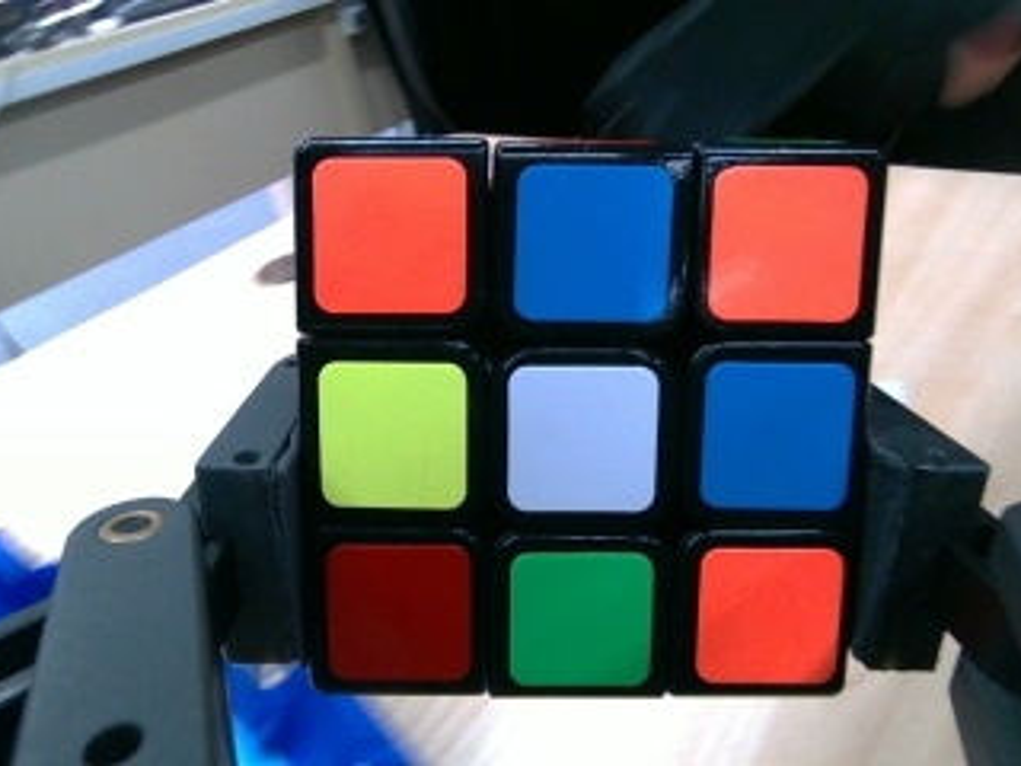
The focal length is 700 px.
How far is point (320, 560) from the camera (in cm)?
7.6
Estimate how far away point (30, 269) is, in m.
1.389
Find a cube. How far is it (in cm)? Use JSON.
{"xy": [588, 419], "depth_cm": 7.3}
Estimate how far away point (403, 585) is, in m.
0.075
